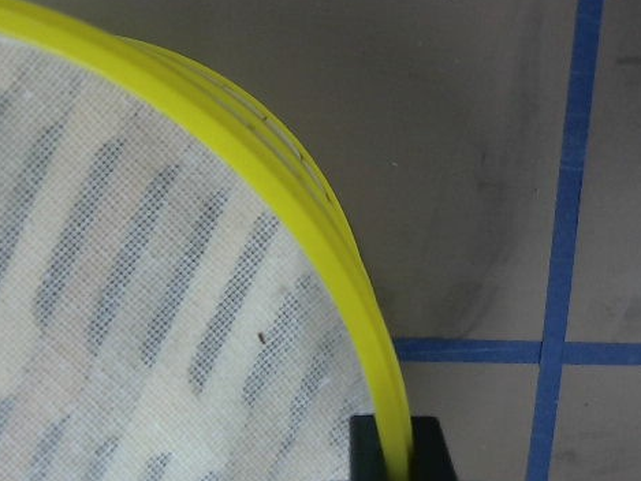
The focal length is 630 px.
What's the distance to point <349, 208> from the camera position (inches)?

9.5 inches.

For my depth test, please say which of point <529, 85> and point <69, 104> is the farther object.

Point <529, 85>.

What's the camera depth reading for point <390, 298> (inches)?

9.8 inches.

